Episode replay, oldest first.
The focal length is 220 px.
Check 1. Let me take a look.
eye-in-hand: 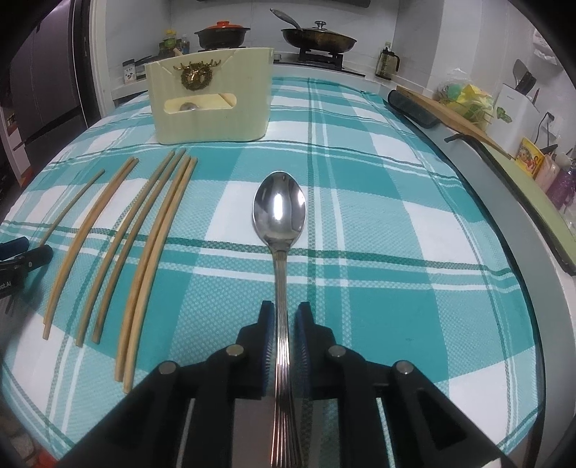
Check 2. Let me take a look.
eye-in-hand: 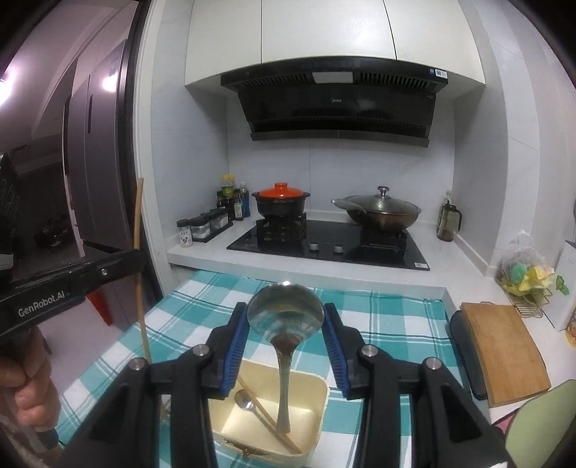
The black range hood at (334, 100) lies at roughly 29.9 in from the camera.
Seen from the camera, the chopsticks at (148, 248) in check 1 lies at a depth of 5.3 in.
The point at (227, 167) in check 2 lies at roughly 45.2 in from the camera.
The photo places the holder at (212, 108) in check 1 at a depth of 8.2 in.
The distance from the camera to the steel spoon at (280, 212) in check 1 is 6.0 in.
